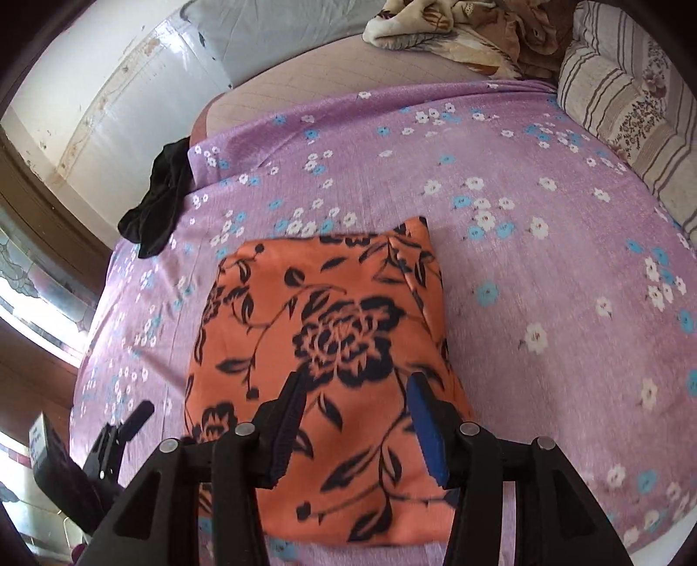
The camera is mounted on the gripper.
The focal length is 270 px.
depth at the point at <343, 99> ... 38 cm
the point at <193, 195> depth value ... 52 cm
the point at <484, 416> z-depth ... 16 cm
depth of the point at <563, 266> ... 18 cm
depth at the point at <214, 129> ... 44 cm
